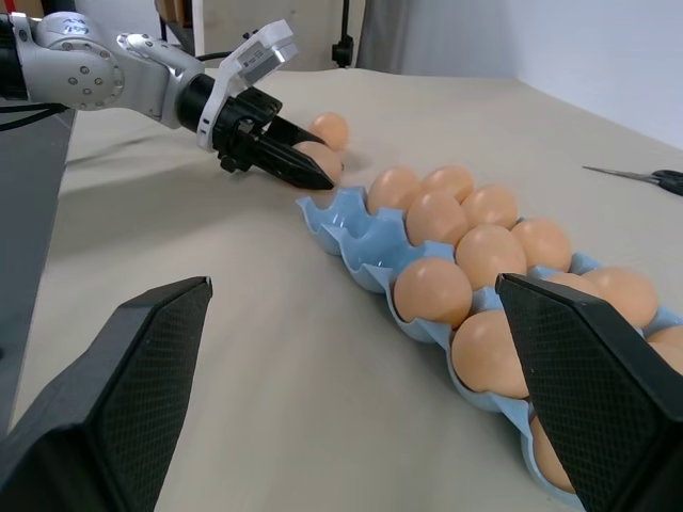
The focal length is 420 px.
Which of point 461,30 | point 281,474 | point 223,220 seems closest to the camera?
point 281,474

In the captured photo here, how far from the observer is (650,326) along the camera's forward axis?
232mm

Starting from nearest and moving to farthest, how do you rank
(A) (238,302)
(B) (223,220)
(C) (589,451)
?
(C) (589,451) → (A) (238,302) → (B) (223,220)

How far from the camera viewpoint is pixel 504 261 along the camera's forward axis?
23.3 cm

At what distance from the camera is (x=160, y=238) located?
11.54 inches

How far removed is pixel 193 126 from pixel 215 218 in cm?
8.7

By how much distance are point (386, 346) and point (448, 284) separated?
0.173ft

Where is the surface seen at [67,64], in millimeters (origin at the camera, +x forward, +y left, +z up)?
(287, 184, 131)

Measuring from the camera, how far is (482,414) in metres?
0.210

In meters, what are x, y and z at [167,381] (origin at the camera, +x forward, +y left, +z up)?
(0.074, 0.030, -0.022)

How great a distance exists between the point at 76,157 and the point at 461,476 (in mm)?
384

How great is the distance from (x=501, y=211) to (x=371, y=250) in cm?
9.7

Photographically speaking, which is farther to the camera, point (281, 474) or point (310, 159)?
point (310, 159)

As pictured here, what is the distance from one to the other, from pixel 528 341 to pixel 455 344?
0.103 m

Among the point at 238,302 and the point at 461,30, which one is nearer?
the point at 238,302

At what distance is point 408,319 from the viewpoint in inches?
8.73

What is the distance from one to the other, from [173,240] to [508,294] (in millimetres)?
246

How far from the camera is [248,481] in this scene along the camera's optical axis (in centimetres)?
17.0

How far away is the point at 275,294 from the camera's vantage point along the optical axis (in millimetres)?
262

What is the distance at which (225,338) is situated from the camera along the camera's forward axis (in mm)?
229

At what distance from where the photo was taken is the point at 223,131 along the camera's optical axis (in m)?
0.327

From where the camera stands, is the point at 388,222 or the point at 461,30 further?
the point at 461,30

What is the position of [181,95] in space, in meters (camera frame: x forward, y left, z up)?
(0.337, 0.123, 0.128)
